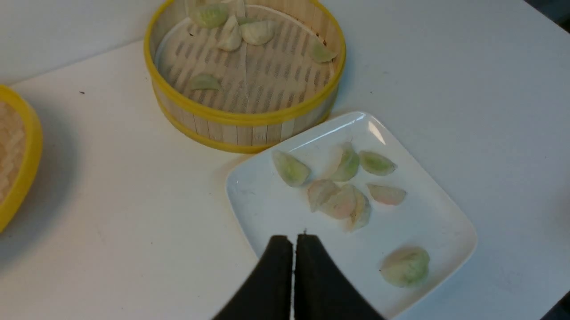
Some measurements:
1. What's farther from the viewpoint: the spot at (474, 23) or the spot at (311, 144)?
the spot at (474, 23)
2. Can you tell if the plate seen at (445, 230) is closer to the camera than the spot at (490, 123)?
yep
3. Need the farther of the spot at (258, 112) and the spot at (456, 53) from the camera.
the spot at (456, 53)
4. How far into the scene is the spot at (47, 271), counting from the camera? In inches, please.
16.3 inches
5. Camera-to-spot at (159, 83) range? In inches, please.
18.7 inches
6. Estimate how far the spot at (456, 53) lies from the plate seen at (445, 230) in the physical scene. In inches, please.
13.0 inches
